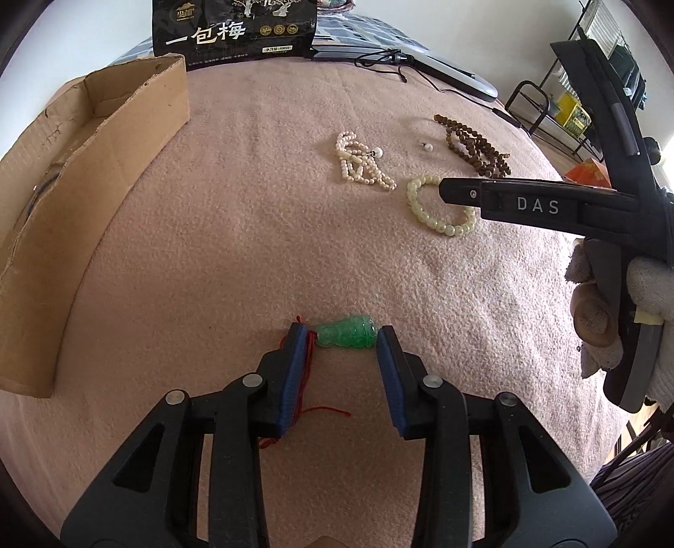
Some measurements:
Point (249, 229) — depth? 14.0 cm.
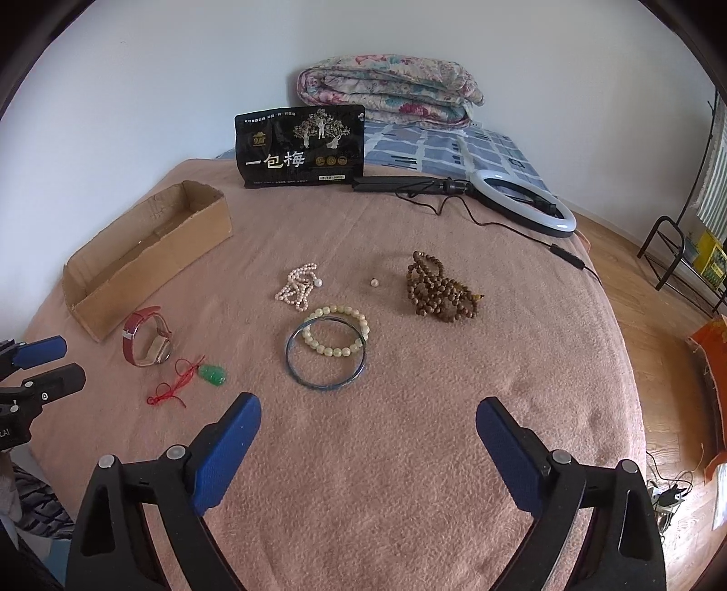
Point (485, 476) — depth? 17.9 cm.
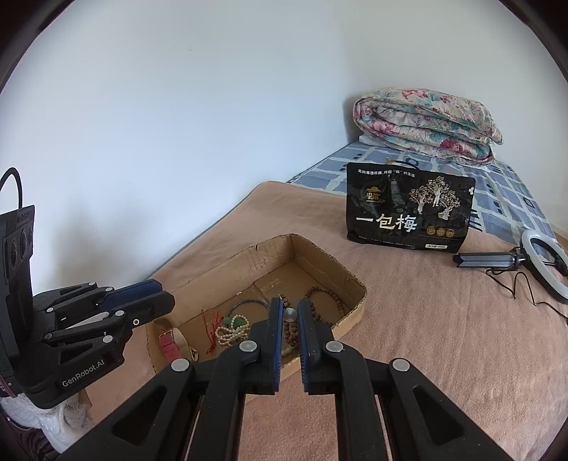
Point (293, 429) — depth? 17.6 cm.
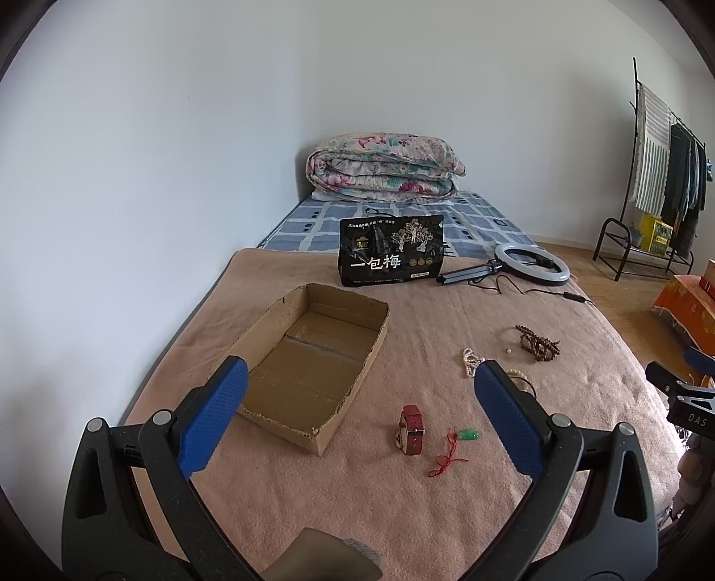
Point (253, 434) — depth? 29.7 cm.
